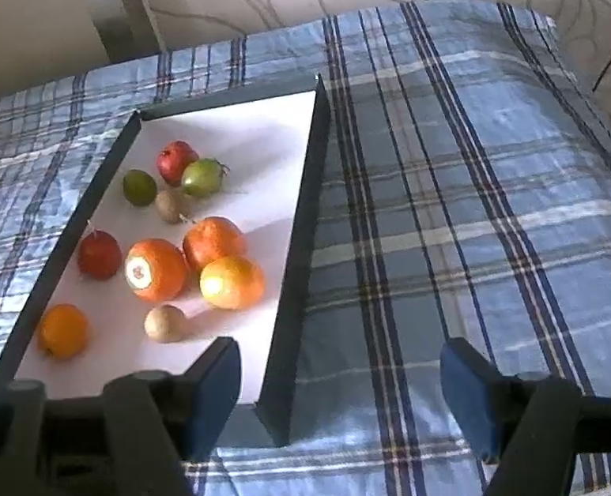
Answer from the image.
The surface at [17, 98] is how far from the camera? 0.64 m.
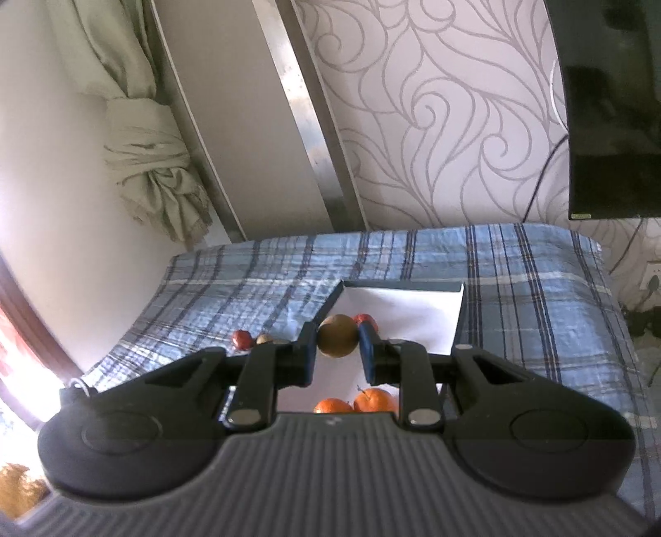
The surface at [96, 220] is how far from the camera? 0.63 m.
